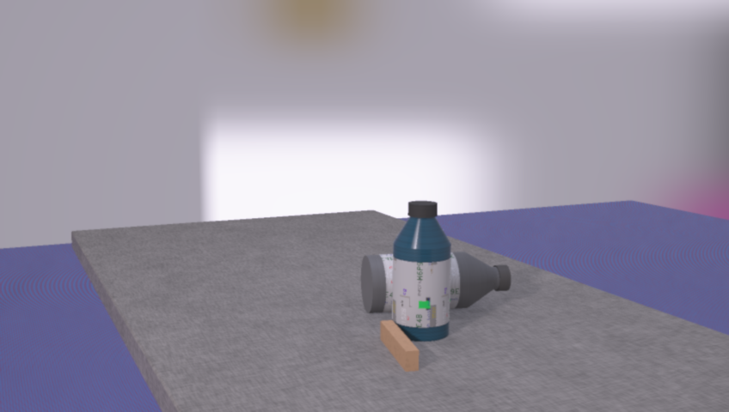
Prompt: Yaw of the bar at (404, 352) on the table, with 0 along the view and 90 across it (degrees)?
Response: 13

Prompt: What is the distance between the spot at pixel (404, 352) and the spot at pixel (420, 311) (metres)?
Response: 0.083

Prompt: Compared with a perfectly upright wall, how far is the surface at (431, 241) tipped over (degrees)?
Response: 32

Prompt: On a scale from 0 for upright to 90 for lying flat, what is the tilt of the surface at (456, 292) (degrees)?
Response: 10

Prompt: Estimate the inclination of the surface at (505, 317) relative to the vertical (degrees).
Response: 90

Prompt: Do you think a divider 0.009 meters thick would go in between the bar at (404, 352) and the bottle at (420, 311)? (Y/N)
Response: N

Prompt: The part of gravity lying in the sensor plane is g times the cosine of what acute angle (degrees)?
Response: 9

